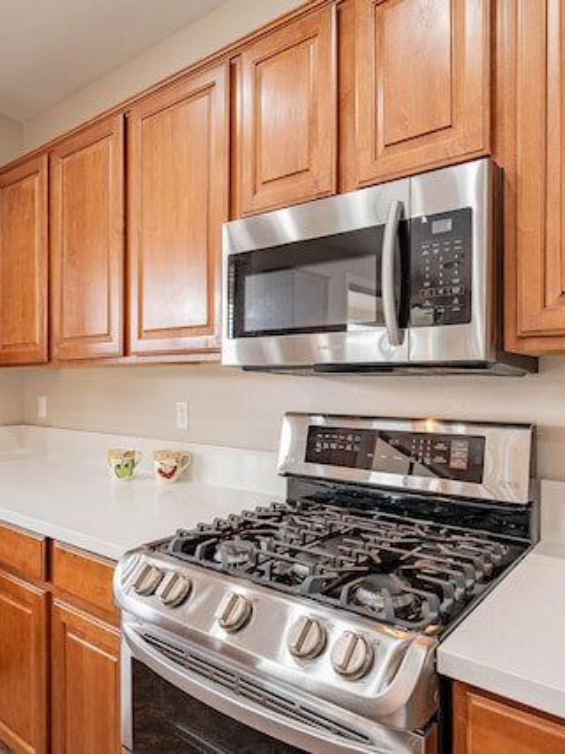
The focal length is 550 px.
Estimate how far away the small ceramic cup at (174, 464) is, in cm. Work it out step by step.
Opposite edges: (152, 461), (191, 461)
True span ≈ 14.9 cm
Apparent span = 191 − 152 = 39 px
Depth = focal length × true span ÷ apparent span = 550 × 14.9 ÷ 39 = 210.1 cm
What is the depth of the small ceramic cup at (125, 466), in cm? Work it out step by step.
Opposite edges: (107, 458), (139, 458)
True span ≈ 12.6 cm
Apparent span = 139 − 107 = 32 px
Depth = focal length × true span ÷ apparent span = 550 × 12.6 ÷ 32 = 216.6 cm
